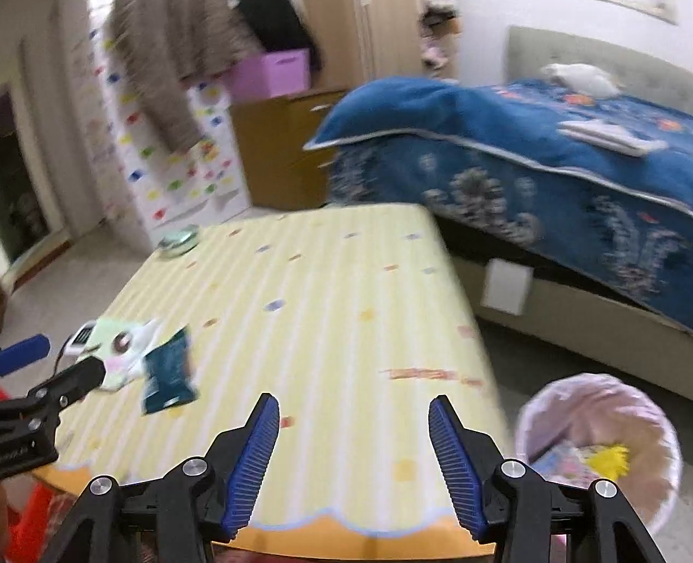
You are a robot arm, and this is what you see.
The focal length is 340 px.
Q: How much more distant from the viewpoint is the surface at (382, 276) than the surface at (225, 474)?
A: 29.3 centimeters
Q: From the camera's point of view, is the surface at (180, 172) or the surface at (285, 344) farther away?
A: the surface at (180, 172)
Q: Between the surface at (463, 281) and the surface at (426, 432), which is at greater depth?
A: the surface at (463, 281)
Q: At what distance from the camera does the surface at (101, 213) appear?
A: 241.6 centimeters
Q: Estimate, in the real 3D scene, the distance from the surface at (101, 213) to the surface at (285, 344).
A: 312.1 centimeters
